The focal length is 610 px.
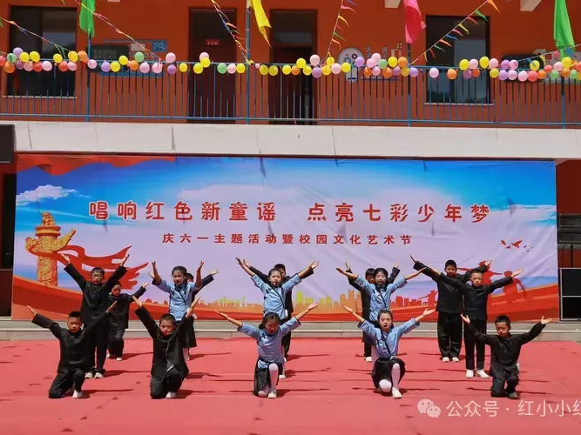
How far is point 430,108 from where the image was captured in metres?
13.4

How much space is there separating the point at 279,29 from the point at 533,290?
809 centimetres

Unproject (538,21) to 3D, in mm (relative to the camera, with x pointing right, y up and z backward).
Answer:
(5762, 4559, -14118)

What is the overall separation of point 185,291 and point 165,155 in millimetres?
3932

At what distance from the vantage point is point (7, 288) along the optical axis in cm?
1366

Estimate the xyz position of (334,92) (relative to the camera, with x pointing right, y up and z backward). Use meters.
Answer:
(1.01, 2.83, -13.86)

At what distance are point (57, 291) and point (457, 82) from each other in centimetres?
957

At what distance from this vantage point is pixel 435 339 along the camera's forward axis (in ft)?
37.2

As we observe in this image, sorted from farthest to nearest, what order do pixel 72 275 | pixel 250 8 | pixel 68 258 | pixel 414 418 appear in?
1. pixel 250 8
2. pixel 68 258
3. pixel 72 275
4. pixel 414 418

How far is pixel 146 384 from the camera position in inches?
297

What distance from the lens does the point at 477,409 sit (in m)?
6.29

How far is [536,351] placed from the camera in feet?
33.1

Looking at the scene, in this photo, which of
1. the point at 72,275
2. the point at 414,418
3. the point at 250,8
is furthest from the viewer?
the point at 250,8

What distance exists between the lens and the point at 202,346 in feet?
34.8

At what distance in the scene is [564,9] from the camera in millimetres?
11837

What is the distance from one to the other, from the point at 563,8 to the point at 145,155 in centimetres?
860

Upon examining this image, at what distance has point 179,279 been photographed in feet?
27.6

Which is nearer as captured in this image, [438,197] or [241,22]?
[438,197]

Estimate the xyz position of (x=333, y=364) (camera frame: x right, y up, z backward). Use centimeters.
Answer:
(62, -214, -886)

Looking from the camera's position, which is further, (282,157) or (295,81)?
(295,81)

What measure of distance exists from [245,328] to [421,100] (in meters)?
8.61

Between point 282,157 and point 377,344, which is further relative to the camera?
point 282,157

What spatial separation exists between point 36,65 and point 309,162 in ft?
17.5
